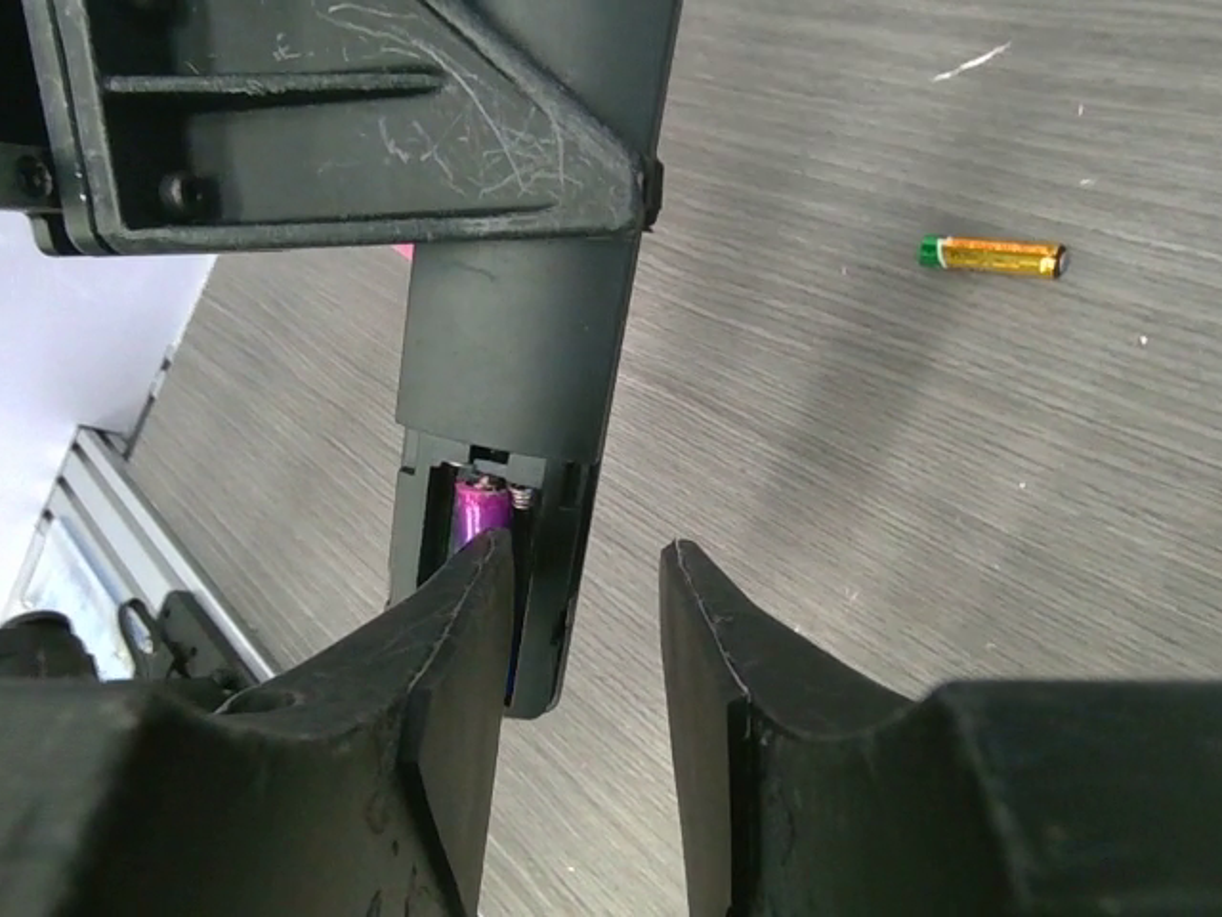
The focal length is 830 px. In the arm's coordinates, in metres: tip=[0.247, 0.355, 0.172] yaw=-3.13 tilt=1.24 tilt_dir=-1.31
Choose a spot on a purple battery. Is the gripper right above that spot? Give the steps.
Purple battery: at (480, 491)
Where the gripper would land: (583, 555)
Error right in the picture ≈ -0.014 m
Error up in the picture ≈ 0.010 m
Picture right, in the arm's axes = (cos(yaw), sin(yaw)) = (cos(-3.13), sin(-3.13)) = (-1.000, -0.012)
Picture up, in the arm's axes = (-sin(yaw), cos(yaw)) = (0.012, -1.000)
Move = error right · picture right + error up · picture up = -0.014 · (-1.000, -0.012) + 0.010 · (0.012, -1.000) = (0.014, -0.010) m
Goal = tip + move = (0.247, 0.355) + (0.014, -0.010) = (0.261, 0.345) m
Length of the move = √(0.014² + (-0.010)²) = 0.017 m
Lined up (within 0.02 m)? 0.017 < 0.02, so yes
